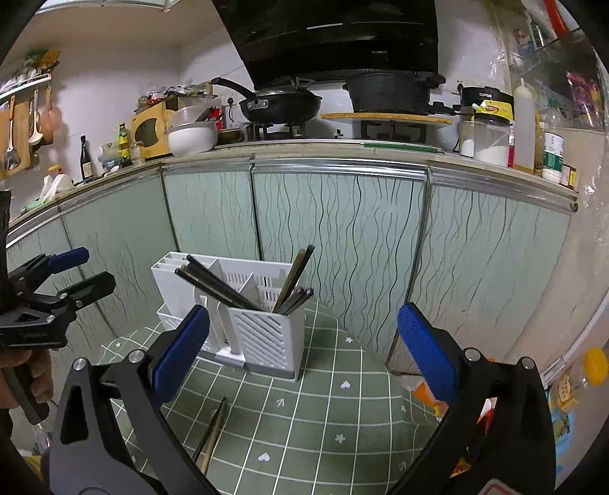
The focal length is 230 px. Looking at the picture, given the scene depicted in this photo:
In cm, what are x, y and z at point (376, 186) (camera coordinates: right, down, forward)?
(16.7, -12.9, 49.8)

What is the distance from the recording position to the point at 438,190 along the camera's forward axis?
427mm

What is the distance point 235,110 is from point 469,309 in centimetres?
143.9

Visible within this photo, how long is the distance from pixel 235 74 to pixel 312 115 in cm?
70.8

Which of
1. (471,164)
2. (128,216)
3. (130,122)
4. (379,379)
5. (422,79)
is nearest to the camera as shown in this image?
(379,379)

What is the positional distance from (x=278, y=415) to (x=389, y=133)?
83.9cm

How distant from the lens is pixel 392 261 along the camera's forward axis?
21.80 inches

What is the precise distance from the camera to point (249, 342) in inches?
12.10

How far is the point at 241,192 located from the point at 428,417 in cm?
70.2

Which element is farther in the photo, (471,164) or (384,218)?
(384,218)

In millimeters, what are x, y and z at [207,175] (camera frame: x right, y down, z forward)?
(-303, -217, 687)

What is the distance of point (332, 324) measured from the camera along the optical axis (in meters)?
0.462

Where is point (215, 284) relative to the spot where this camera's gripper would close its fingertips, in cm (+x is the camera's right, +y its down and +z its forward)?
(-10.1, 1.1, 12.5)

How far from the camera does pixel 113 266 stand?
642 mm

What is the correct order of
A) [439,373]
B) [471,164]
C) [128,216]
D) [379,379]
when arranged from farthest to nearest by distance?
1. [128,216]
2. [471,164]
3. [379,379]
4. [439,373]

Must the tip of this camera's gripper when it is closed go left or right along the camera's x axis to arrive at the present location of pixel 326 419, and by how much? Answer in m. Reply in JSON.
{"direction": "right", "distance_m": 0.035}

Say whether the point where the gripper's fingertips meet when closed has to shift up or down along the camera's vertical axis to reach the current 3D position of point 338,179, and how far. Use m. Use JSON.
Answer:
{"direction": "up", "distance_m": 0.184}

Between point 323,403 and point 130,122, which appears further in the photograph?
point 130,122

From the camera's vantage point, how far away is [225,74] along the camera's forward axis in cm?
108.8

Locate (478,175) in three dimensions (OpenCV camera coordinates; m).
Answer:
(0.371, -0.143, 0.373)

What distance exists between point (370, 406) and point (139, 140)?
1.487m

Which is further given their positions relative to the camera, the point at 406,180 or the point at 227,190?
the point at 227,190

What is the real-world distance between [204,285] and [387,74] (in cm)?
72.2

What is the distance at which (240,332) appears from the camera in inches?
11.80

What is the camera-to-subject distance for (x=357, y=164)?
494 millimetres

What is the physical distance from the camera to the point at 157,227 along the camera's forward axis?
0.819 m

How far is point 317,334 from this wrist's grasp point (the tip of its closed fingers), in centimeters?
34.2
